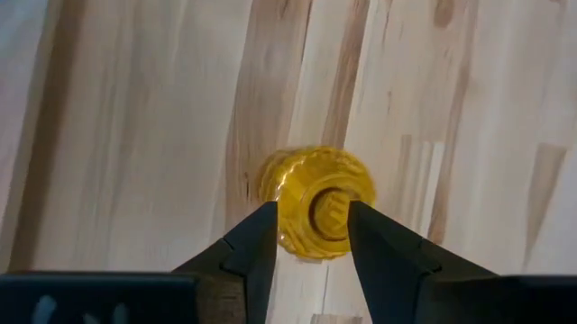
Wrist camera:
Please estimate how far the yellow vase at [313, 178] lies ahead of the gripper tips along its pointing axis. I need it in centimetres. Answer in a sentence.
Measured along the approach axis, the fingertips are short of the yellow vase at [313, 178] by 2.6 cm.
